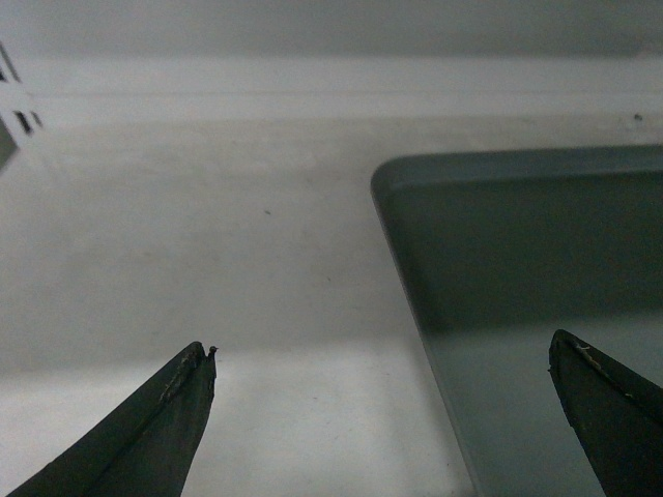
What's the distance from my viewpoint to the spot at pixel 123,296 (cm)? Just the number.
20.2
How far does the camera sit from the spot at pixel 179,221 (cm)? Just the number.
24.3
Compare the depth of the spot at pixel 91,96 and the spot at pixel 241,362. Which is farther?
spot at pixel 91,96
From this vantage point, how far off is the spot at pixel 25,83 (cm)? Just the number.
28.3
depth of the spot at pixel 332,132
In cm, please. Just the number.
32.2
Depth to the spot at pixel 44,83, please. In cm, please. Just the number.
28.4
